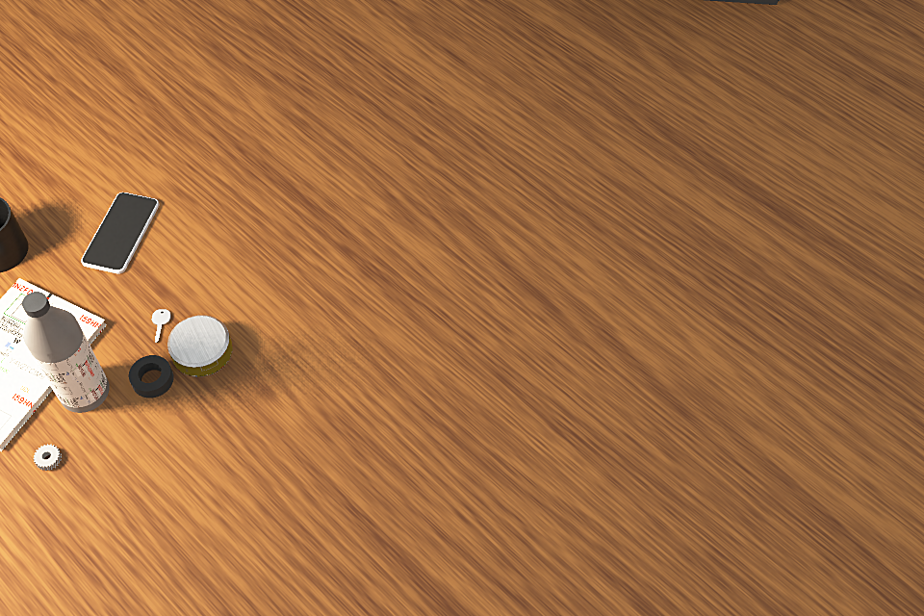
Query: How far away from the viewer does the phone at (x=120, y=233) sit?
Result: Looks like 5.6 feet.
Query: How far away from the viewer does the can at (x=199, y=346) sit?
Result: Looks like 5.2 feet.
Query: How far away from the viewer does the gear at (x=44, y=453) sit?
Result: Looks like 5.0 feet.
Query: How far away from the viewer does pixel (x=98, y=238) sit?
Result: Looks like 5.6 feet.
